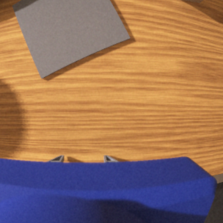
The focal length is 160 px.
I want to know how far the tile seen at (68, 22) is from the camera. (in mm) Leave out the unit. 108
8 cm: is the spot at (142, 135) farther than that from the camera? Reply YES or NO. YES
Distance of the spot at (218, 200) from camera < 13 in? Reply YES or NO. NO
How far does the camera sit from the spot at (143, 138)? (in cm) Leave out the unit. 13.0
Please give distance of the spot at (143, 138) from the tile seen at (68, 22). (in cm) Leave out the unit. 10.9
